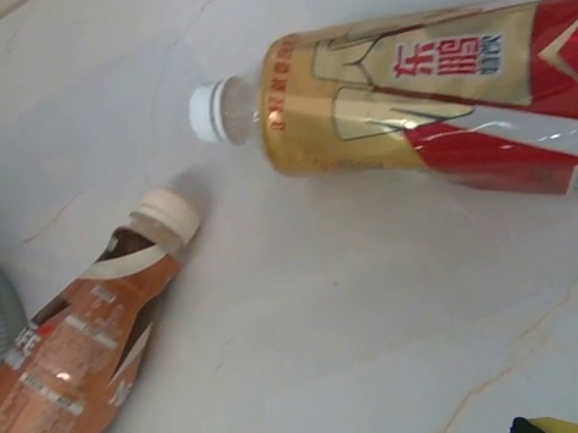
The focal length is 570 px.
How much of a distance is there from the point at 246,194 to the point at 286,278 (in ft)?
0.175

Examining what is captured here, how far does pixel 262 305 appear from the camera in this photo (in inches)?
10.55

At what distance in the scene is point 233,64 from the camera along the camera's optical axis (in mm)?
338

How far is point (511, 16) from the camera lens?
20.8cm

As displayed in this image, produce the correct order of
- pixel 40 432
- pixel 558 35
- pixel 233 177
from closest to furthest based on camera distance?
pixel 558 35 < pixel 40 432 < pixel 233 177

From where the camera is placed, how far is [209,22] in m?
0.361

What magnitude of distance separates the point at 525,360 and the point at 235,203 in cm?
15.3

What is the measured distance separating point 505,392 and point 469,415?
16 millimetres

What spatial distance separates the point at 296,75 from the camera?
233 mm

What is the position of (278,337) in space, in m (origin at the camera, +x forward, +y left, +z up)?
(0.258, 0.005, -0.055)

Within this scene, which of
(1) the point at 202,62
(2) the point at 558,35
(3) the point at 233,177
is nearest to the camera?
(2) the point at 558,35

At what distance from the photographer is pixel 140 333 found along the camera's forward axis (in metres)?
0.259

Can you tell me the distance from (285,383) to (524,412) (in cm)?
9.4

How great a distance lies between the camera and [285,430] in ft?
0.787

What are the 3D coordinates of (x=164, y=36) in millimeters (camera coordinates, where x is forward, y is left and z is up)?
(371, 83, 119)

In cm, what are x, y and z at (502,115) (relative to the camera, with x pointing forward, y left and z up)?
(20.0, -7.1, 3.4)

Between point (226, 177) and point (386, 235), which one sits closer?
point (386, 235)

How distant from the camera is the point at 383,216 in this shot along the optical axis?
265mm

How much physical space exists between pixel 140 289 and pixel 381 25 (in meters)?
0.156

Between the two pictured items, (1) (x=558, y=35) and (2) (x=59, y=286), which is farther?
(2) (x=59, y=286)

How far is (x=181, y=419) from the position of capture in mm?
258

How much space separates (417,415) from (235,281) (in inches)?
4.10

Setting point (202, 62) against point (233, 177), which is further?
point (202, 62)
